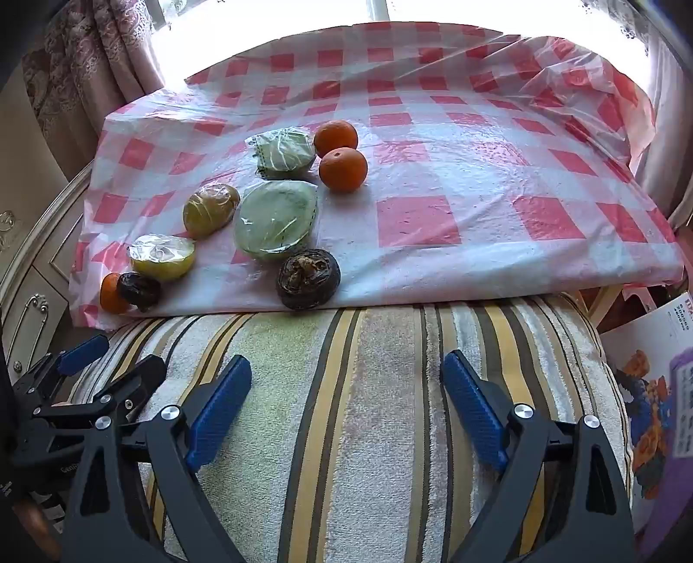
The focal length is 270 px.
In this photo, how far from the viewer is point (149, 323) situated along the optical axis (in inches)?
6.70

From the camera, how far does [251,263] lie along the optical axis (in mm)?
188

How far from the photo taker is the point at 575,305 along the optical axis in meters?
0.142

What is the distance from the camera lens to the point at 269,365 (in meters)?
0.120

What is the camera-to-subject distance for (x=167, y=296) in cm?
18.6

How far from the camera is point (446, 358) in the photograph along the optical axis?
0.105m

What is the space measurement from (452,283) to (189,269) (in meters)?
0.205

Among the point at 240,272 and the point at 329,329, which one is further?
the point at 240,272

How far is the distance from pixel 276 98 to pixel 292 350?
554 millimetres

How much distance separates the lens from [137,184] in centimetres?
32.2

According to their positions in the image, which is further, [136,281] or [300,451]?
[136,281]

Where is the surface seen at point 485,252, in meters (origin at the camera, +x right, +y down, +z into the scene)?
(0.089, -0.022, 0.156)

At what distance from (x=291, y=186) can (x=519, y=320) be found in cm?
16.9

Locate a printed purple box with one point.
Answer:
(674, 448)

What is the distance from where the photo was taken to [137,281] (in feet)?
0.560

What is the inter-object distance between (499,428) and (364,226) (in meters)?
0.157

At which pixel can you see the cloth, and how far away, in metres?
(498, 173), 0.206 metres

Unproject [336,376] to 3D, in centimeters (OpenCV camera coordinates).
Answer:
(-0.5, 3.8, 11.0)

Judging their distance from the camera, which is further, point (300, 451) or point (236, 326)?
point (236, 326)
